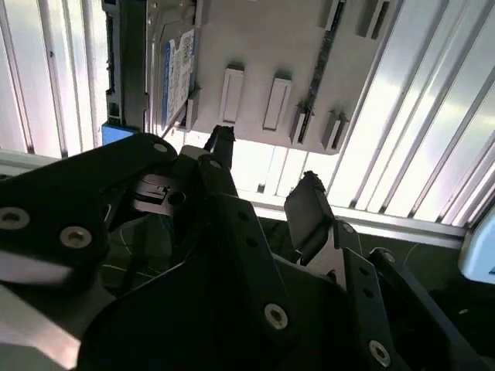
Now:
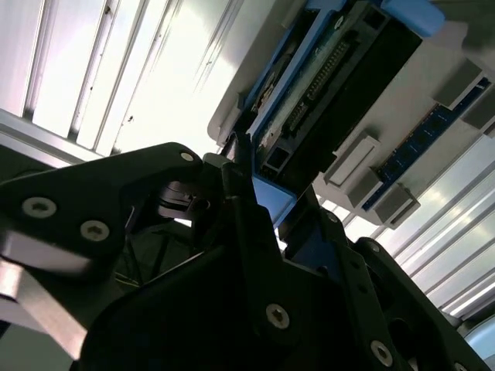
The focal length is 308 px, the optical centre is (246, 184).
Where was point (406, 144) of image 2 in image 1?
[315, 74]
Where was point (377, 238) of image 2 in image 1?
[340, 168]
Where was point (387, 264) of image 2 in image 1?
on the gripper
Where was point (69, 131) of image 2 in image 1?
[62, 154]
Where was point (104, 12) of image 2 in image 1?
[49, 56]
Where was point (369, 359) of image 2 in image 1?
on the gripper
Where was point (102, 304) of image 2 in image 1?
on the gripper
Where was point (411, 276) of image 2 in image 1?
[392, 196]
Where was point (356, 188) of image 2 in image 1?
[292, 127]
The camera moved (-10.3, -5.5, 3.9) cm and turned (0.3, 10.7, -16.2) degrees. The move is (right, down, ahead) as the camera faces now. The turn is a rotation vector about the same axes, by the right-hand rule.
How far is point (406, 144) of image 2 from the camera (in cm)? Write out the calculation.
Match in image 1: (315, 74)
Lens distortion: small
Without the rotation = (315, 74) rotated by (-0.3, -10.7, 16.2) degrees = (284, 94)
Shift in x = 284 − 406 = -122 px
Pixels from centre = 284 − 246 = 38 px
Depth = (focal length × move right − pixels from centre × move ahead) ÷ shift = (308 × (-10.3) − 38 × 3.9) ÷ (-122) = (-3172.4 − 148.2) ÷ (-122) = -3320.6 ÷ (-122) = 27.2 cm
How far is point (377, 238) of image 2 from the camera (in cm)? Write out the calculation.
Match in image 1: (340, 168)
Lens distortion: small
Without the rotation = (340, 168) rotated by (-0.3, -10.7, 16.2) degrees = (281, 188)
Shift in x = 281 − 377 = -96 px
Pixels from centre = 281 − 246 = 35 px
Depth = (focal length × move right − pixels from centre × move ahead) ÷ shift = (308 × (-10.3) − 35 × 3.9) ÷ (-96) = (-3172.4 − 136.5) ÷ (-96) = -3308.9 ÷ (-96) = 34.5 cm
